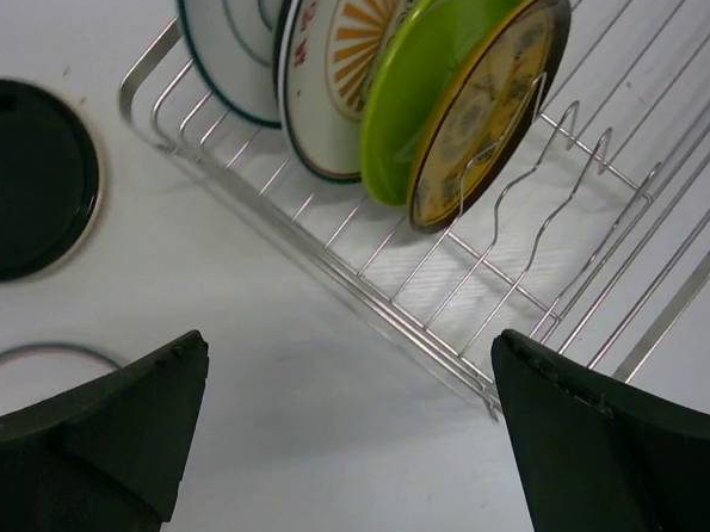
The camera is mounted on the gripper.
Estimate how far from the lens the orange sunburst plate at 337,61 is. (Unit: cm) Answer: approx. 24.2 cm
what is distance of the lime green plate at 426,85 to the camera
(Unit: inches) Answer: approx. 9.8 in
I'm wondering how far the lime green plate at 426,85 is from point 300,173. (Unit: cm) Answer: approx. 13.0 cm
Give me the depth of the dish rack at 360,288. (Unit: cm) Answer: approx. 34.2 cm
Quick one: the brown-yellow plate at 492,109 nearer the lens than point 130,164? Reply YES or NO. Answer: YES
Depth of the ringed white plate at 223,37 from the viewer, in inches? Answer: approx. 9.4 in
